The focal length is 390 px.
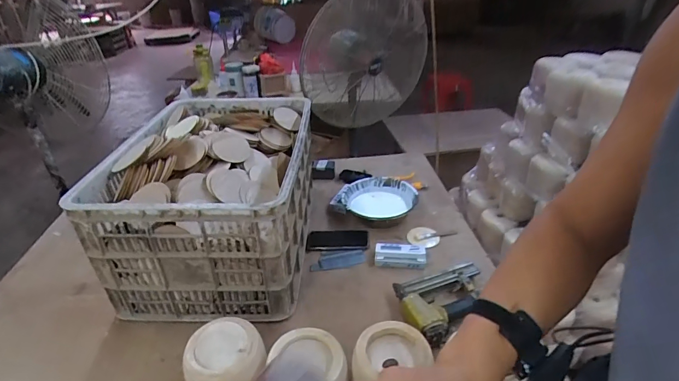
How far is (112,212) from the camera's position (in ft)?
2.224

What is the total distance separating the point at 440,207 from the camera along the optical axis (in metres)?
1.120

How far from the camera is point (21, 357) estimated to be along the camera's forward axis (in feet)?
2.471

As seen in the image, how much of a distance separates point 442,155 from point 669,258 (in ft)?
4.809

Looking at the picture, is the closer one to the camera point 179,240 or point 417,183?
point 179,240

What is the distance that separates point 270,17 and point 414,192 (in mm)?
1763

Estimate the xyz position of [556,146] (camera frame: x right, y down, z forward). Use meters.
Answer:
(0.636, -0.130, 1.141)

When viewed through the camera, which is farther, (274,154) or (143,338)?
(274,154)

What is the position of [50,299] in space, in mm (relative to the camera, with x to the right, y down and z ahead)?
(-643, 243, 868)

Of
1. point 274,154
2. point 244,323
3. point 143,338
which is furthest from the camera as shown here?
point 274,154

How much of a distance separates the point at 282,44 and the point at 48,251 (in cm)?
177.2

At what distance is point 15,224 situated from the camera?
6.083 ft

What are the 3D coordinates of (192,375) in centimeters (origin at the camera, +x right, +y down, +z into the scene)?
(-22.7, 28.7, 60.3)

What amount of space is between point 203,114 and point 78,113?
20.76 inches

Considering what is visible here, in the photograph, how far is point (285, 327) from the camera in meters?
0.803

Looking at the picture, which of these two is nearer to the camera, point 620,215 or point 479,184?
point 620,215

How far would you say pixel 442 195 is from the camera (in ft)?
3.878

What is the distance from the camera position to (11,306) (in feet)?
2.775

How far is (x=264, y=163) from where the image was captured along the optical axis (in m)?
0.894

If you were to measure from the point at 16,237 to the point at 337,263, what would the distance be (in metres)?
1.703

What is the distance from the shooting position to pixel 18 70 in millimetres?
1100

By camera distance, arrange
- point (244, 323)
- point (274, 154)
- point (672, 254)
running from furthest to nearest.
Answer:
point (274, 154) > point (244, 323) > point (672, 254)

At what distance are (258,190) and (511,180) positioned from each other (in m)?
0.827
